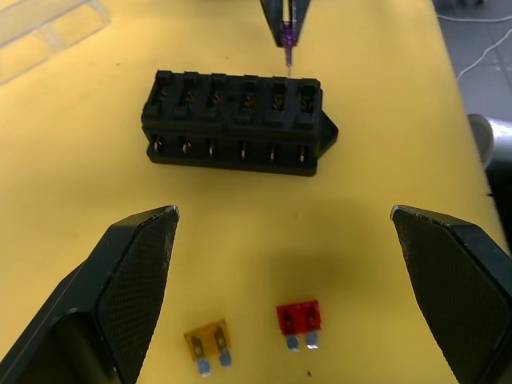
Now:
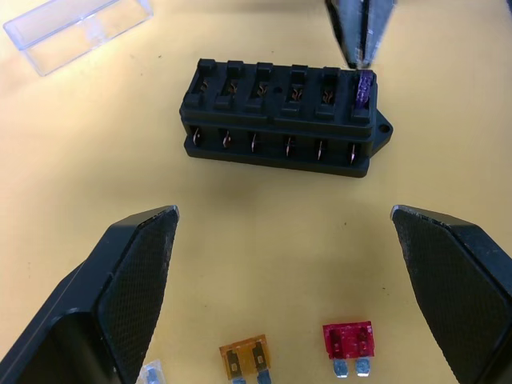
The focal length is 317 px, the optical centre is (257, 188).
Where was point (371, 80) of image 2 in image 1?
[315, 88]
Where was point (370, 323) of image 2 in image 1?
[317, 302]
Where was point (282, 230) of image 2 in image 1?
[239, 226]
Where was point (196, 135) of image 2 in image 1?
[157, 143]
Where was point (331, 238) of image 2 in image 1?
[284, 230]
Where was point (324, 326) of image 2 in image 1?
[277, 307]
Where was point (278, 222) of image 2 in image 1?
[235, 219]
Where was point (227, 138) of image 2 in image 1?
[187, 145]
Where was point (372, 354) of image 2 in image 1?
[319, 329]
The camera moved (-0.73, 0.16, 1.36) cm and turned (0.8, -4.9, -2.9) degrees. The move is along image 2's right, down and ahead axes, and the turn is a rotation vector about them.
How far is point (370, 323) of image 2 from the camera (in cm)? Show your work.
Same point in image 1: (317, 302)
Lens distortion: small
Corrected for the turn = (317, 302) rotated by (-0.8, 4.9, 2.9) degrees = (340, 313)
Shift in x = 340 - 370 = -30 px
Pixels from centre = 340 - 257 = 83 px
Depth = (focal length × move right - pixels from centre × move ahead) / shift = (317 × (-0.73) - 83 × 1.36) / (-30) = (-231.41 - 112.88) / (-30) = -344.29 / (-30) = 11.5 cm
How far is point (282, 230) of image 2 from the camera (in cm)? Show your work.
Same point in image 1: (239, 226)
Lens distortion: small
Corrected for the turn = (239, 226) rotated by (-0.8, 4.9, 2.9) degrees = (264, 230)
Shift in x = 264 - 282 = -18 px
Pixels from centre = 264 - 257 = 7 px
Depth = (focal length × move right - pixels from centre × move ahead) / shift = (317 × (-0.73) - 7 × 1.36) / (-18) = (-231.41 - 9.52) / (-18) = -240.93 / (-18) = 13.4 cm
